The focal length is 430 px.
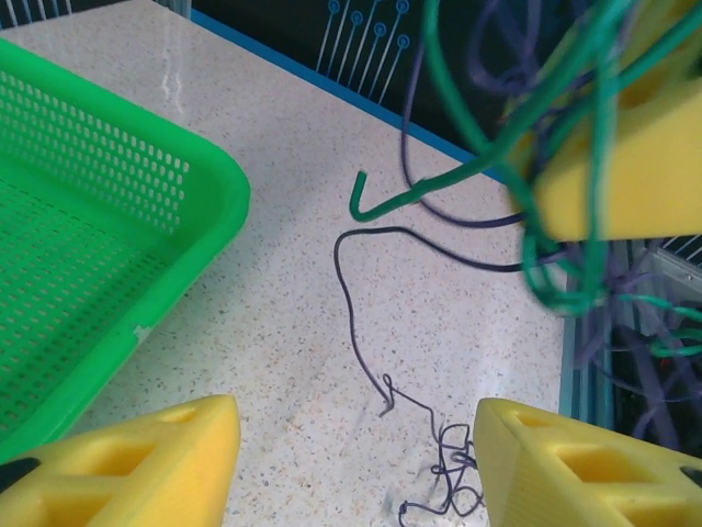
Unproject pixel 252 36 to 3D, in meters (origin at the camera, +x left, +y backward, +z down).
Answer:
(0.154, -0.667, -0.356)

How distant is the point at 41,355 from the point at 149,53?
1.401ft

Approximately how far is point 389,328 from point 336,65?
447 millimetres

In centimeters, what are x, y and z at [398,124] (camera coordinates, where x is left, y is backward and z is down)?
(-7.0, -62.3, -20.2)

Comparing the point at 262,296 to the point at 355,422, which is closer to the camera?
the point at 355,422

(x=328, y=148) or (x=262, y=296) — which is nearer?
(x=262, y=296)

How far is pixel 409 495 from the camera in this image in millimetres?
287

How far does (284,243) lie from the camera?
1.312 feet

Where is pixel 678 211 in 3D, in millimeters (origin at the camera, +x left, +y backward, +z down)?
(-66, -85, -10)

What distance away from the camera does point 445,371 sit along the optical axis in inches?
14.24

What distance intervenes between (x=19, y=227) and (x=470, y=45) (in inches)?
21.00

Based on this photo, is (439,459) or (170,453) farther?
(439,459)

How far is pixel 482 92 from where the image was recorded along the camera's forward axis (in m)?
0.58

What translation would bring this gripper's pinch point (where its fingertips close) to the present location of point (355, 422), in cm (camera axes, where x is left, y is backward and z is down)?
(-0.2, -21.6, 8.1)

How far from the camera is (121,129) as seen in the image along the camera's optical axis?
0.31 metres

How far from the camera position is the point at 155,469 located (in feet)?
0.20

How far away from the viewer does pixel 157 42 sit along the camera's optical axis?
0.56 metres

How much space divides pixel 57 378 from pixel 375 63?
1.797 ft

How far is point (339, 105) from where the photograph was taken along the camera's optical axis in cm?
59.4

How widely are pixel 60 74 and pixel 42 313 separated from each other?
174 mm

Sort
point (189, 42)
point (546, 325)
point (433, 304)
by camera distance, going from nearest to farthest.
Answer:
point (433, 304) → point (546, 325) → point (189, 42)

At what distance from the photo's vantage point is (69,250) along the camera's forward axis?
32.3 cm

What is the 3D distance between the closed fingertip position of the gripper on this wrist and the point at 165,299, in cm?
15.8

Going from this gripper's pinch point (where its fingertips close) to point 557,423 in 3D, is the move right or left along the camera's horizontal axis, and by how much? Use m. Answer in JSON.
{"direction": "right", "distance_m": 0.036}

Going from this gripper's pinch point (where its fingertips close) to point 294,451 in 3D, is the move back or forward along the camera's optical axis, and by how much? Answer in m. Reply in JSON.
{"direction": "forward", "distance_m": 0.191}

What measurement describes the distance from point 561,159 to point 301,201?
370 millimetres

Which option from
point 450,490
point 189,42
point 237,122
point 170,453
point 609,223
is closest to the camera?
point 170,453
